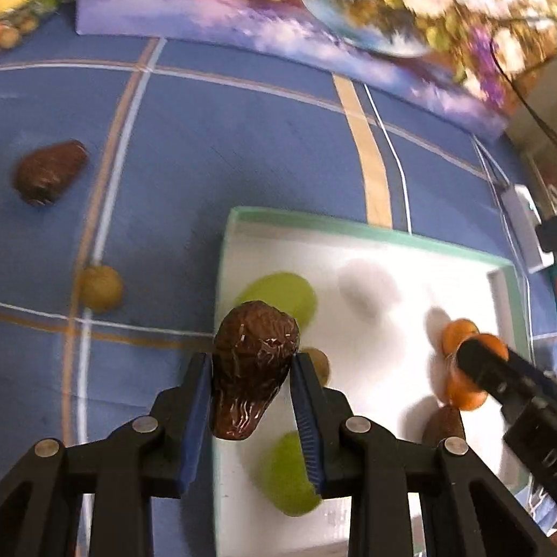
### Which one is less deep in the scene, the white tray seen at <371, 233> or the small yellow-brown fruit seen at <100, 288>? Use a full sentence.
Between the small yellow-brown fruit seen at <100, 288> and the white tray seen at <371, 233>, the nearer to the camera turns out to be the small yellow-brown fruit.

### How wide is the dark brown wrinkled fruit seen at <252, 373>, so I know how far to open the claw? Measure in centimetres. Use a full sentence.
Edge to edge, the dark brown wrinkled fruit seen at <252, 373> spans 3 centimetres.

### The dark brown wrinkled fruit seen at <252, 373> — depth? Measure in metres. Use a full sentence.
In camera coordinates, the dark brown wrinkled fruit seen at <252, 373> has a depth of 0.11 metres.

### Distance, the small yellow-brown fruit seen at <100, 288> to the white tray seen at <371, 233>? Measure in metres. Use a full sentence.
The estimated distance from the white tray seen at <371, 233> to the small yellow-brown fruit seen at <100, 288> is 0.18 metres.

